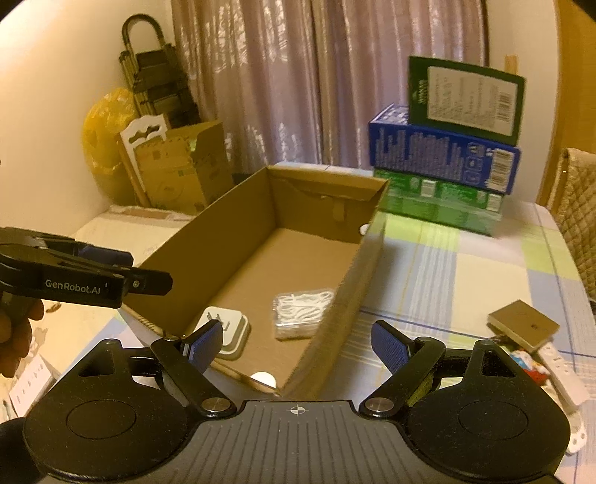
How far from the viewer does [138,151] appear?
3.747 feet

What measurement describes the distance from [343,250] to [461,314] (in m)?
0.218

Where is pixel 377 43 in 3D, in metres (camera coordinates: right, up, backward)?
(0.405, 1.084, -1.057)

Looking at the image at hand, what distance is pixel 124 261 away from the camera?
0.227 meters

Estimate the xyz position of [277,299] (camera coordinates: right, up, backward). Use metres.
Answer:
(-0.027, -0.055, -0.362)

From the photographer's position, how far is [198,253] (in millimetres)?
366

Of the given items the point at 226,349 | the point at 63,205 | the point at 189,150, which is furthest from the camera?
the point at 63,205

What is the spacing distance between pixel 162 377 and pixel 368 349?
0.287 metres

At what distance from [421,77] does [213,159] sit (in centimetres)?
104.1

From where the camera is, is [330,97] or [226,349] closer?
[226,349]

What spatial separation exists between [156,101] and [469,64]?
5.834ft

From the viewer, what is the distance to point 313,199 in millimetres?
457

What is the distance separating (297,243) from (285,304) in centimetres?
16.4

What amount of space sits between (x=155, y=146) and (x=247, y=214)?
0.969 metres

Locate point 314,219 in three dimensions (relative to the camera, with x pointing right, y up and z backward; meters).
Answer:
(0.029, 0.067, -0.482)

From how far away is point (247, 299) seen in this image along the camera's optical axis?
0.405 m

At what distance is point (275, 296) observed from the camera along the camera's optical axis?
1.325ft

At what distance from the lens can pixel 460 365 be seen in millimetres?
77

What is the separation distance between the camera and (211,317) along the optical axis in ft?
1.133

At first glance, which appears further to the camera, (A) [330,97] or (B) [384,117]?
(A) [330,97]

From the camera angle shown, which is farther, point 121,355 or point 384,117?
point 384,117

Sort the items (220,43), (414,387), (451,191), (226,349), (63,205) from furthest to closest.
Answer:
(220,43), (63,205), (451,191), (226,349), (414,387)

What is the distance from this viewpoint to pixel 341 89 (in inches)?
49.93
